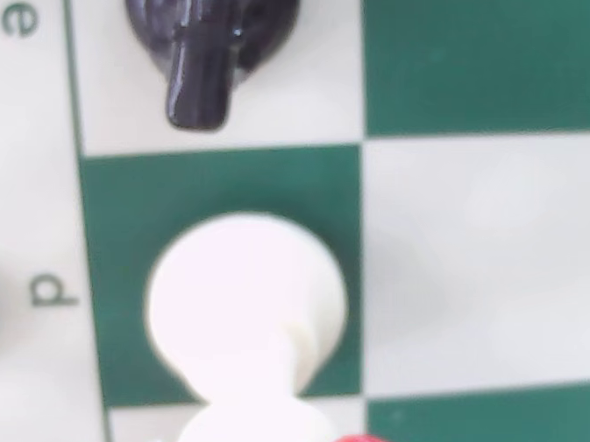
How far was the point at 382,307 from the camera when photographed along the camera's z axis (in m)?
0.150

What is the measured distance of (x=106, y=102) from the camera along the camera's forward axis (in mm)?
138

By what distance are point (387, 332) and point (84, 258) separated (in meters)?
0.043

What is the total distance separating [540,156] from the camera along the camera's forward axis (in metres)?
0.144

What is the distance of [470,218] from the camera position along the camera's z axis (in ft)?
0.479

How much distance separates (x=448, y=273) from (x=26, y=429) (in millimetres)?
64

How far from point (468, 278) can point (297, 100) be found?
3.5 cm

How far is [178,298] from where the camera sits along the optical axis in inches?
5.29

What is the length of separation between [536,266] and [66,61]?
0.229 ft

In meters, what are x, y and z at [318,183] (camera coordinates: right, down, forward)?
(0.003, -0.005, 0.143)

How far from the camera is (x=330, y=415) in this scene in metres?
0.154

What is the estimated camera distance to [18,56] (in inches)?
5.30

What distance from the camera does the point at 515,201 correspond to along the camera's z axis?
0.146 m

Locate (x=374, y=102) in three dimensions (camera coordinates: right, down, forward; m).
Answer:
(0.010, -0.015, 0.140)

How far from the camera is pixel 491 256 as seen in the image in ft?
0.486

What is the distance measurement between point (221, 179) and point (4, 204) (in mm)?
29

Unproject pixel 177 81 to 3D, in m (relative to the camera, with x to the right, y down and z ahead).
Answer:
(-0.011, -0.013, 0.102)

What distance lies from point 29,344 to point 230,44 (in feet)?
0.214
